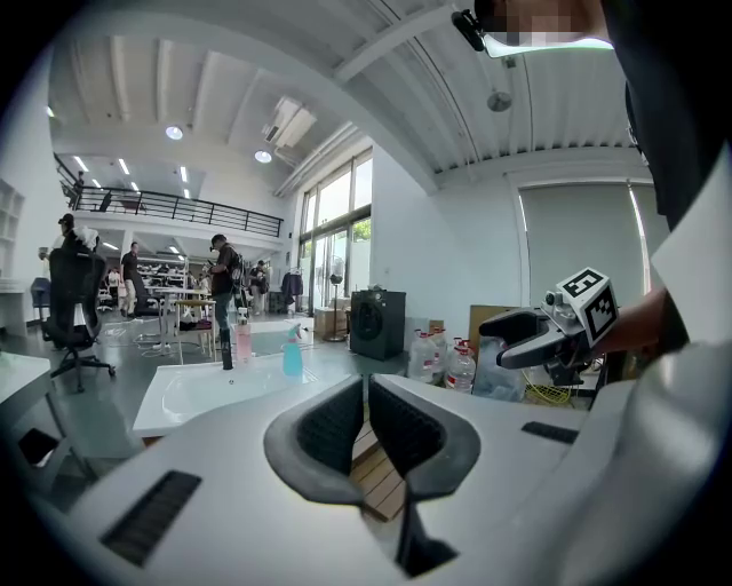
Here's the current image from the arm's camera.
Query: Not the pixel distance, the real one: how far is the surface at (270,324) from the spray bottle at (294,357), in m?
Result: It comes to 3.83 metres.
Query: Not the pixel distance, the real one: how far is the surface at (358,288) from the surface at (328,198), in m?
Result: It comes to 3.32 metres.
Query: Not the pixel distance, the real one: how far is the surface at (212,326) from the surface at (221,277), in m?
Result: It comes to 0.82 metres.
